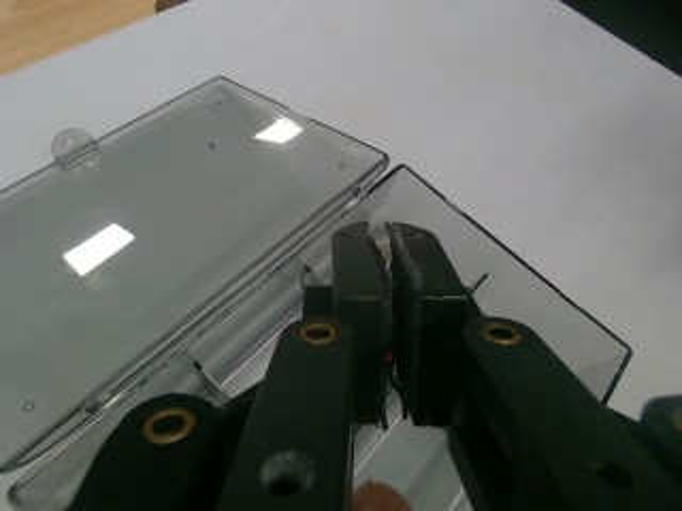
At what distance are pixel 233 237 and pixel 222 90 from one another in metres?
0.099

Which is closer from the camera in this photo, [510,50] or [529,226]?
[529,226]

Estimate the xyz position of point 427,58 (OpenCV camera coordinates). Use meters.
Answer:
(0.059, -0.136, 0.319)

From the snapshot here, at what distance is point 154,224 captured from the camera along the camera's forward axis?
217mm

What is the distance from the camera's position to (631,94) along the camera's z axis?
0.345m

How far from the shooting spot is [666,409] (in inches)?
2.46

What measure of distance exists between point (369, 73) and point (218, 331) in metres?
0.198

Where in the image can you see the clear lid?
[109, 245]

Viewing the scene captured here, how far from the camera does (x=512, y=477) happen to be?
6.1 cm

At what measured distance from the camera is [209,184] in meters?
0.234

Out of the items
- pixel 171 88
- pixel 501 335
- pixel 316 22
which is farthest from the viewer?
pixel 316 22

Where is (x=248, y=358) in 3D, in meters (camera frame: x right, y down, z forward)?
(-0.039, 0.043, 0.193)

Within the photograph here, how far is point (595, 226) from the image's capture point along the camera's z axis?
27.5cm

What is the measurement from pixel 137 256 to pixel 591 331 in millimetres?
196

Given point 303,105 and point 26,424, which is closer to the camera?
point 26,424

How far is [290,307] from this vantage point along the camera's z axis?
0.207 meters

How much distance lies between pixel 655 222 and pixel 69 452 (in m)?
0.321

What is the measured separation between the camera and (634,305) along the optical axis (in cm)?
25.2
